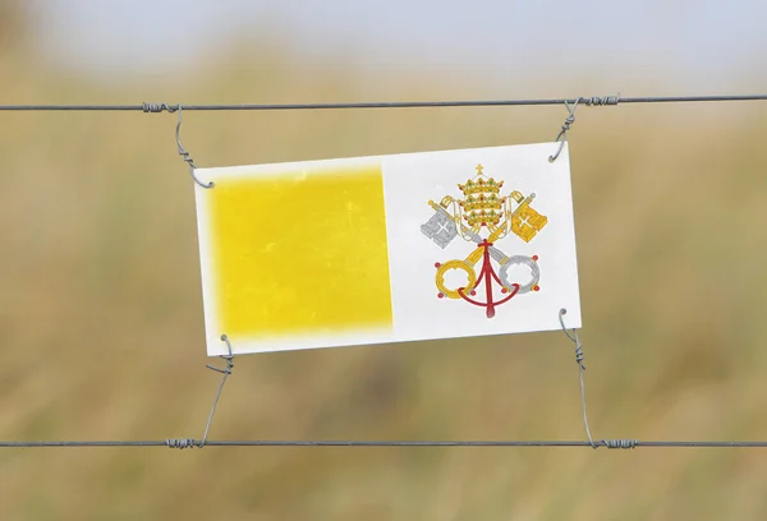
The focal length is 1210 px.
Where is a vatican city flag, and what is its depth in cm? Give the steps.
Location: (387, 247)
Opposite edges: (203, 262), (572, 235)
Size in the image = √((572 − 203)² + (262 − 235)²) = 370 px
Real size ≈ 20.0 cm
Depth = focal length × real size ÷ size in the image = 1210 × 20.0 ÷ 370 = 65.4 cm
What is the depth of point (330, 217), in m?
0.658
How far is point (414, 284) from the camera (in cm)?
65.6
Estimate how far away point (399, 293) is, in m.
0.655
